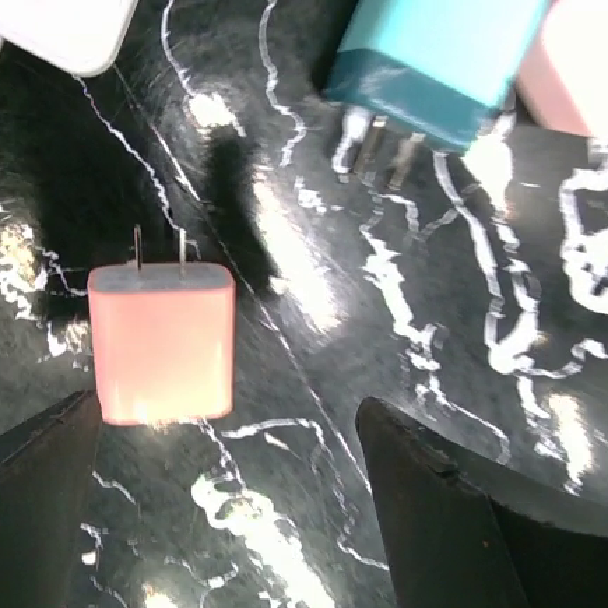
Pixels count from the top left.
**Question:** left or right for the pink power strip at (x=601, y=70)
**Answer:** right

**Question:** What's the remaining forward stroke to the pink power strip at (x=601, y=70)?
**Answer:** 66 mm

